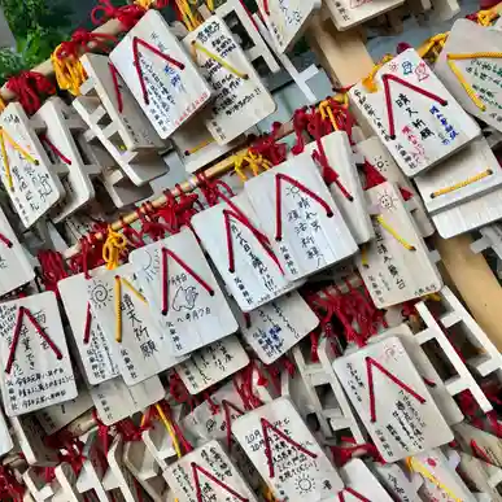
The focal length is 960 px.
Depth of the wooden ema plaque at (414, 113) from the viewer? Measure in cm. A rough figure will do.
78 cm
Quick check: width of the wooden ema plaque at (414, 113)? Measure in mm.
66 mm
